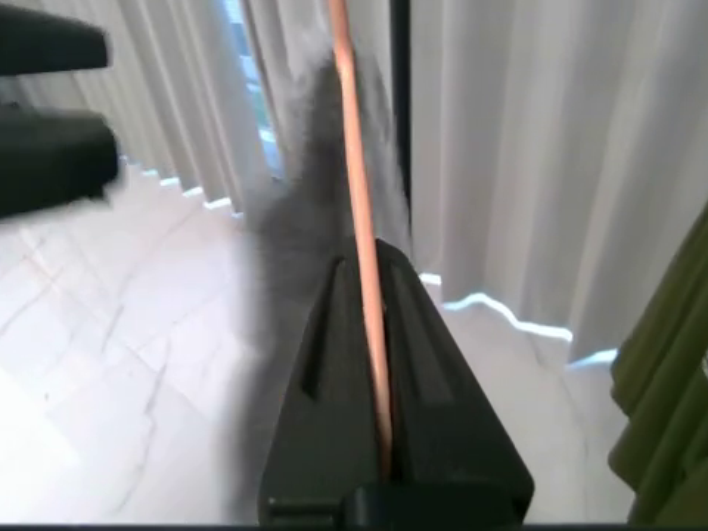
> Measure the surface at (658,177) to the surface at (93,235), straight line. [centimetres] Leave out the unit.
209.8
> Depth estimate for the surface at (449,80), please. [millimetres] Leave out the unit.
1178
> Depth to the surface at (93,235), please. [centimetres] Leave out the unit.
207.5
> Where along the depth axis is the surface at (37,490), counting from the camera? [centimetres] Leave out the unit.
115.9
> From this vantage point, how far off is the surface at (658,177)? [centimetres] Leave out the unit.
100.2
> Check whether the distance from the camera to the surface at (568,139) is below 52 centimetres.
no
